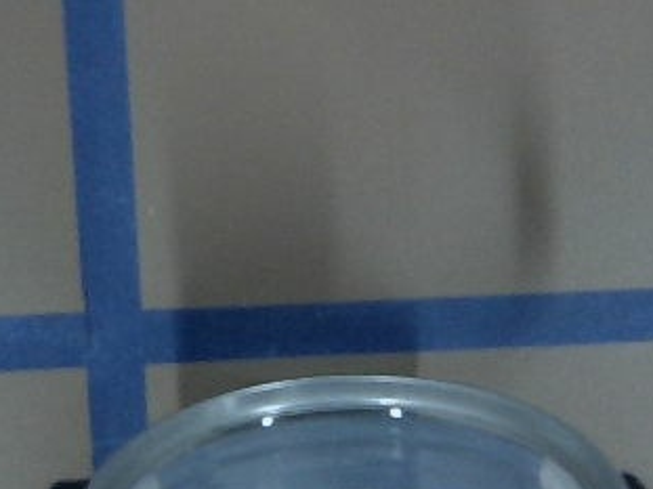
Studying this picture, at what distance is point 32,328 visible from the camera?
16.8 cm

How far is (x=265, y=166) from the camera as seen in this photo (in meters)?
0.167

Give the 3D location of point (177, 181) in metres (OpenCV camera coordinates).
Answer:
(-0.026, -0.011, 0.165)

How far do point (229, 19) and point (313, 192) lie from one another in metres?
0.033

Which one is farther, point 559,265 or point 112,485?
point 559,265

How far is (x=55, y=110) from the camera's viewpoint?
160mm

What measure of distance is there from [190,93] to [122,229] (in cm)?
2.6

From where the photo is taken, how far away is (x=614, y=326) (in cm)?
18.1

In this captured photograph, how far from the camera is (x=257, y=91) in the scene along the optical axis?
164 millimetres

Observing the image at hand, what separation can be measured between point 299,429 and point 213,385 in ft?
0.058

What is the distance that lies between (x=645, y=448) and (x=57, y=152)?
0.119m

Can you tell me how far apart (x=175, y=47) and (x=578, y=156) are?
7.3 centimetres

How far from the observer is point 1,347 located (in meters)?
0.168

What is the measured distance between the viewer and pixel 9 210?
163mm

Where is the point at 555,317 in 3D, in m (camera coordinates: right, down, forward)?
(0.041, 0.013, 0.179)

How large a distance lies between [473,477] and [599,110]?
66 millimetres

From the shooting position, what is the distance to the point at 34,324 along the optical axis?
168 mm

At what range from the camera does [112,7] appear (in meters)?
0.158

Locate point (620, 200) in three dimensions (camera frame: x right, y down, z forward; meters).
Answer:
(0.052, -0.008, 0.176)
